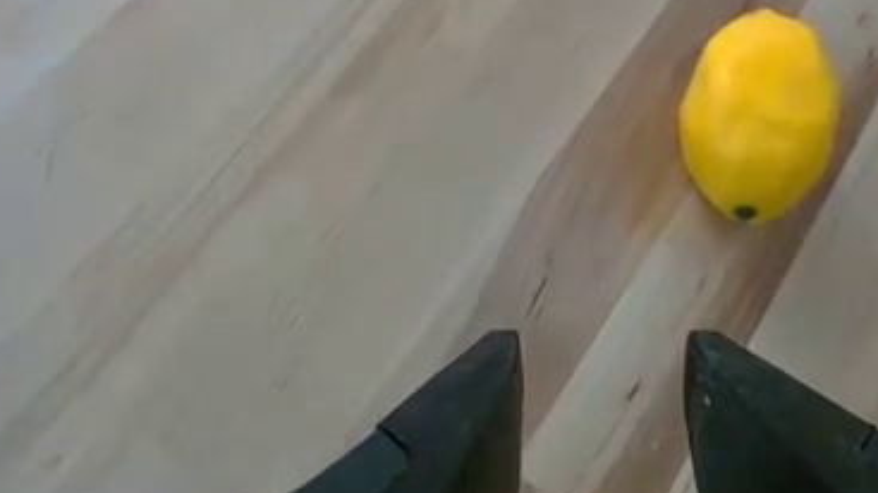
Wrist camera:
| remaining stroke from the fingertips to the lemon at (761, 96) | 13 cm |
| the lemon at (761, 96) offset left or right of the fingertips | right: 5 cm |
